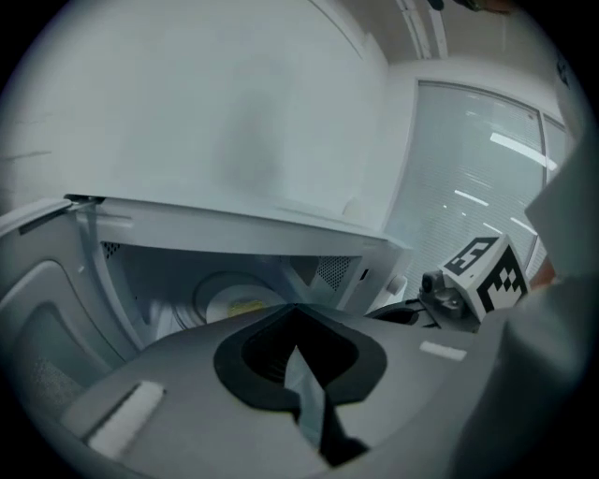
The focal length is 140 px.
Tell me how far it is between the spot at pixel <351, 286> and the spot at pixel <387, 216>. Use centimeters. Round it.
96cm.
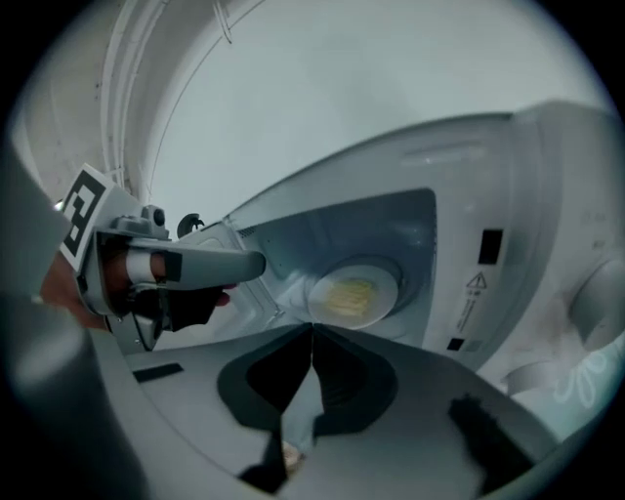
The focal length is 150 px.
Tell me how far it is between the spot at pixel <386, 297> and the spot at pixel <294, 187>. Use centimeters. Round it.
20cm.
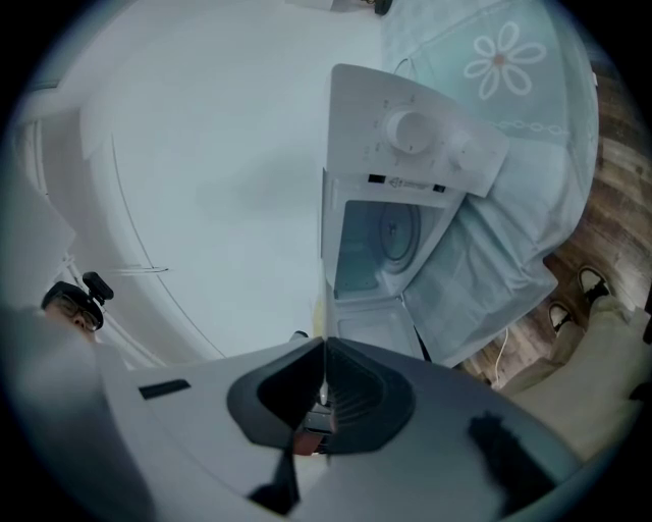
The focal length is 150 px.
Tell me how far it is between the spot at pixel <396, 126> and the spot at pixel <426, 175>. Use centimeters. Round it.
7cm.
